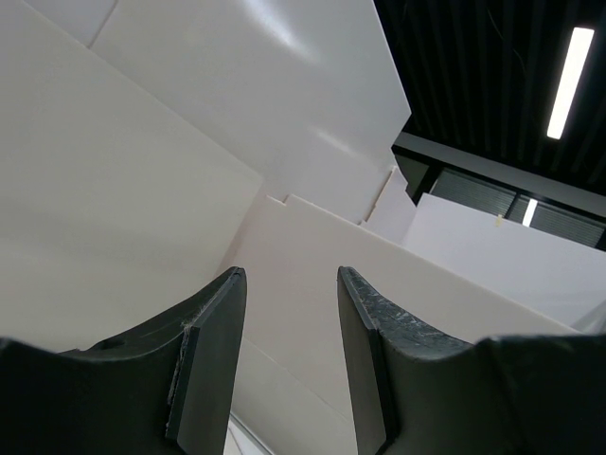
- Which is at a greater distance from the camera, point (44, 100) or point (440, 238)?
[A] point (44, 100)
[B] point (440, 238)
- [B]
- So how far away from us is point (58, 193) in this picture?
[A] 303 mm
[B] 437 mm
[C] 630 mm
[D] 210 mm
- [C]
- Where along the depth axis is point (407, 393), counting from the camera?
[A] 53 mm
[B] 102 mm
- [A]
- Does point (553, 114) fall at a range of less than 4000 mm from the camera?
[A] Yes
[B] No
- [A]
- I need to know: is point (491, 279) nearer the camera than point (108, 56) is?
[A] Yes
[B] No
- [B]
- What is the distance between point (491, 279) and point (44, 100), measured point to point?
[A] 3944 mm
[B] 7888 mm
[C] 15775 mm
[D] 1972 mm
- [D]
